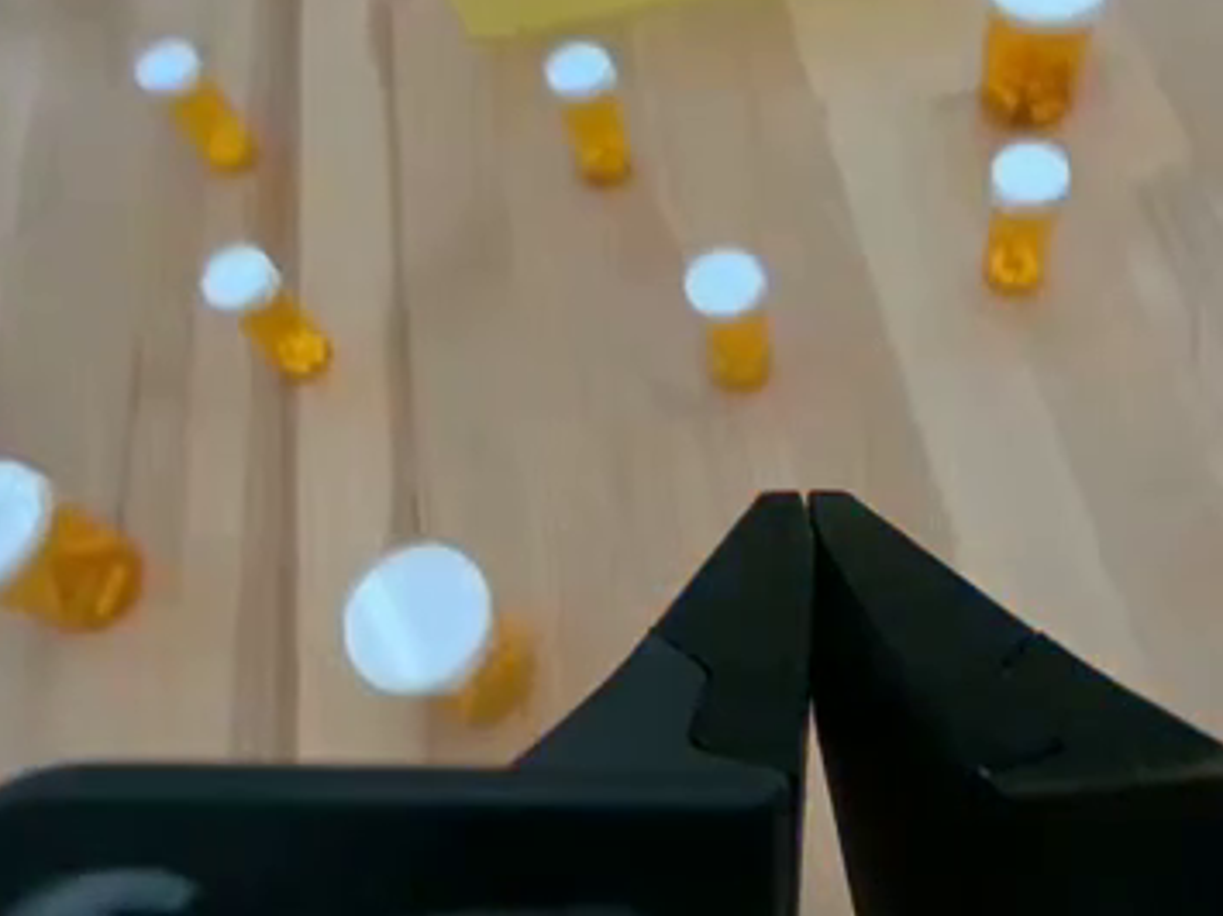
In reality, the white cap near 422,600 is 4.5 centimetres wide.
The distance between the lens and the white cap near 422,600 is 32.9 centimetres.
